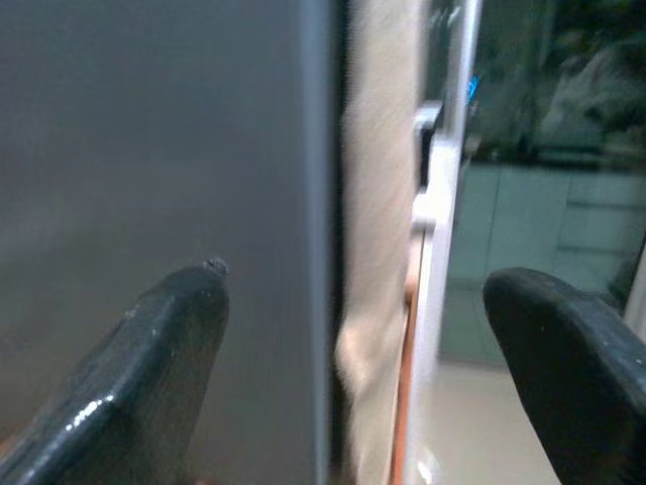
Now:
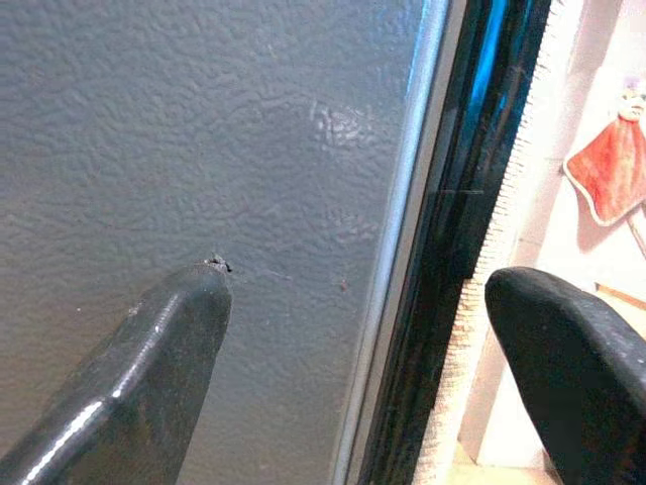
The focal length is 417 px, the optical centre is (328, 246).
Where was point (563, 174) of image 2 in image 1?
out of view
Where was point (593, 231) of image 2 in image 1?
out of view
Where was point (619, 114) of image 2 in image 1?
out of view
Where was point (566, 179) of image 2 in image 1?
out of view
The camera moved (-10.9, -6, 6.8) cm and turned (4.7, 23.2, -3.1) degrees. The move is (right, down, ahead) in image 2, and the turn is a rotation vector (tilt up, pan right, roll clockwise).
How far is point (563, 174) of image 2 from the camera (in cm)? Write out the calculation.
Match in image 1: out of view, so can't triangulate
Depth ≈ 101.2 cm
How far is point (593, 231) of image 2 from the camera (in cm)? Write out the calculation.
Match in image 1: out of view, so can't triangulate
Depth ≈ 103.8 cm
